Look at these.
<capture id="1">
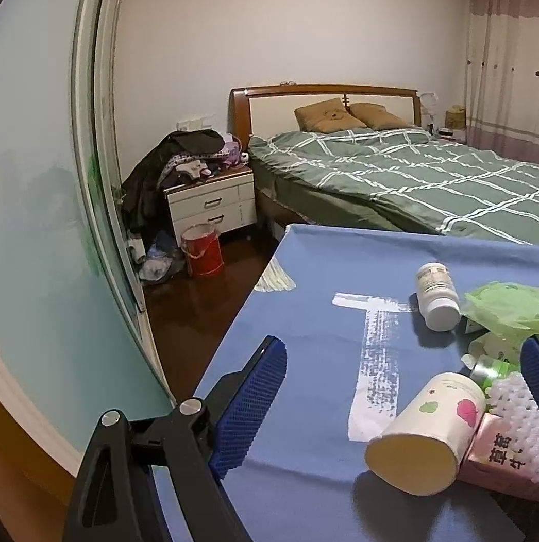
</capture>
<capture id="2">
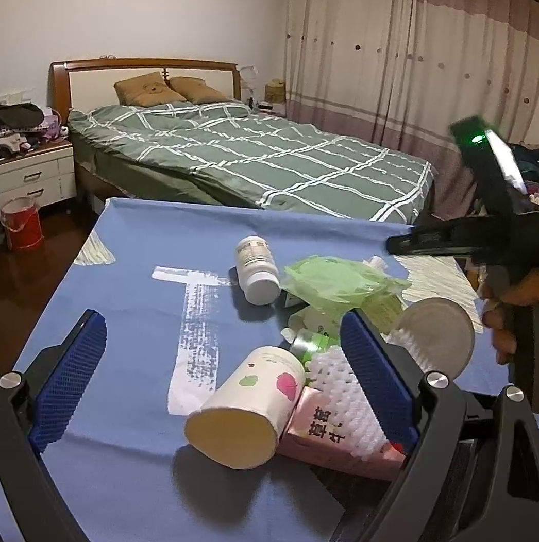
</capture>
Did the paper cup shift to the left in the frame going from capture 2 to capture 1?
no

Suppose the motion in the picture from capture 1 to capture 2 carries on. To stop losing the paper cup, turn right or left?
left

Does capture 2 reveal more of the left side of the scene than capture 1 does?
no

